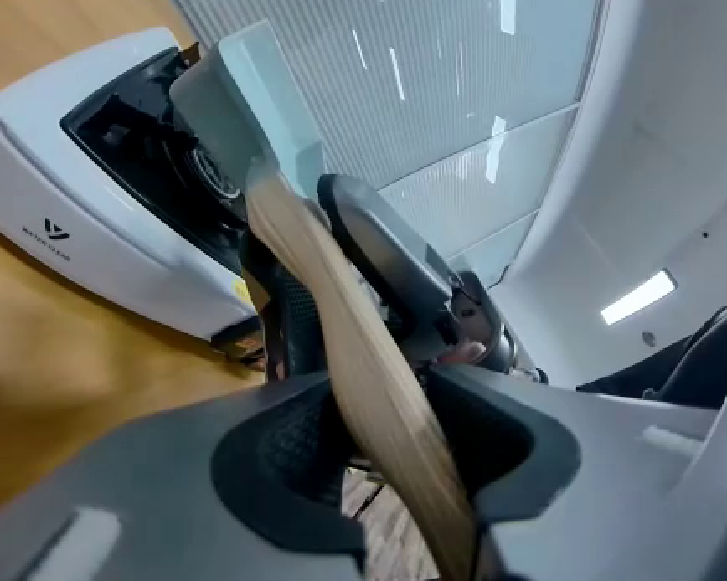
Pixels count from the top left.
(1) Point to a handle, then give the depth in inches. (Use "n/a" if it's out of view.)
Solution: (367, 390), 3.5 in
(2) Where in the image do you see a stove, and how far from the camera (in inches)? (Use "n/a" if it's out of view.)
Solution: n/a
